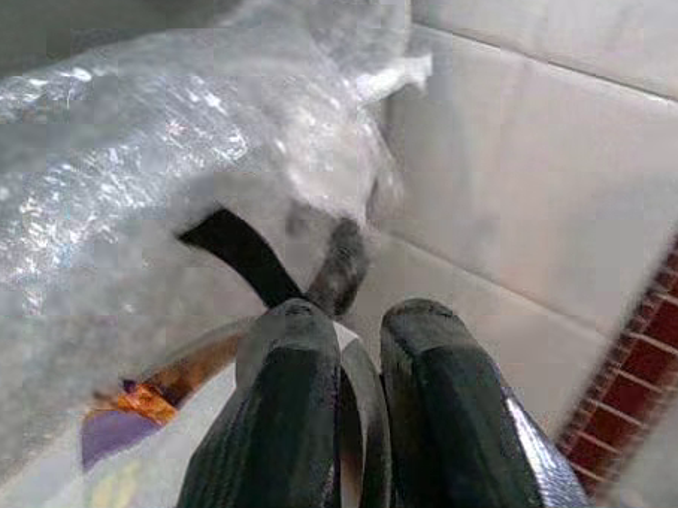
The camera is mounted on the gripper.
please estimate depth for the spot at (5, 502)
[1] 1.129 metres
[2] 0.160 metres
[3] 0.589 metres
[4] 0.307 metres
2
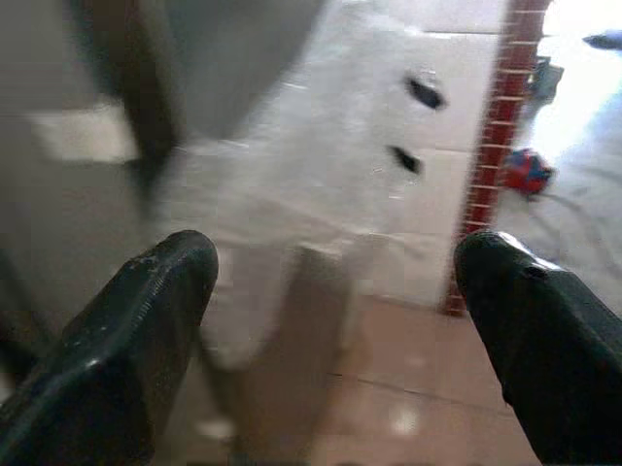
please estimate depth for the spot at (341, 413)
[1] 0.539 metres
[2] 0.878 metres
2
